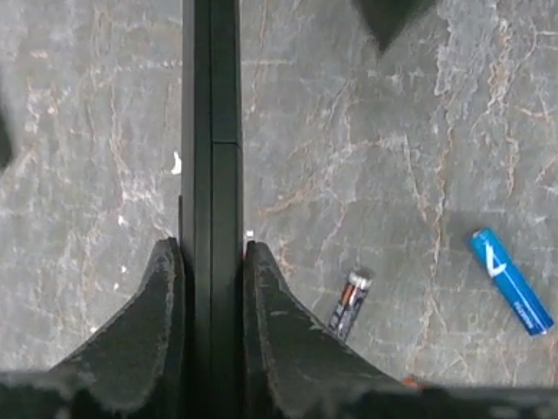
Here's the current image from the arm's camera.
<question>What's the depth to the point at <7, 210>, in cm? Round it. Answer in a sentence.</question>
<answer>The camera is separated from the point at <7, 210> by 36 centimeters.</answer>
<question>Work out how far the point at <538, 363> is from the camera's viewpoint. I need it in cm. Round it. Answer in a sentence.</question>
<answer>Along the camera's viewing axis, the point at <538, 363> is 25 centimeters out.</answer>
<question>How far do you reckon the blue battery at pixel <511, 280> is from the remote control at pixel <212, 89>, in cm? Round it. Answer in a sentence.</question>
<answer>In the real scene, the blue battery at pixel <511, 280> and the remote control at pixel <212, 89> are separated by 16 centimeters, point to point.</answer>
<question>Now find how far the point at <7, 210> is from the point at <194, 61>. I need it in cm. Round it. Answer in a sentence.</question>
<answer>The real-world distance between the point at <194, 61> and the point at <7, 210> is approximately 27 centimeters.</answer>
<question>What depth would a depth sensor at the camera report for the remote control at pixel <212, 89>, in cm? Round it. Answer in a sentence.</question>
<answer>The camera sees the remote control at pixel <212, 89> at a depth of 13 centimeters.</answer>
